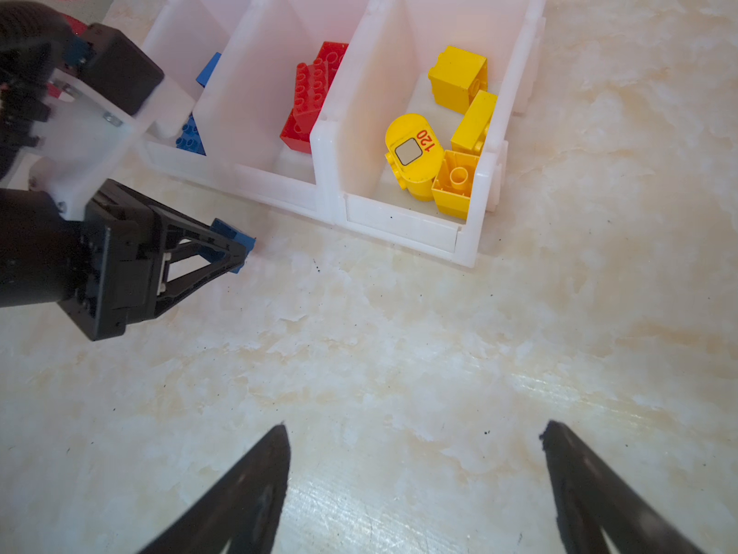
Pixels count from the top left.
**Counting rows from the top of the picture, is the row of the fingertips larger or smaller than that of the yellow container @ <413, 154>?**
The row number is larger for the fingertips.

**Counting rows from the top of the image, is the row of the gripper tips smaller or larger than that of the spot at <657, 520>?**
The row number is smaller for the gripper tips.

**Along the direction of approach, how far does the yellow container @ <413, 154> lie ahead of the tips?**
0.198 m or so.

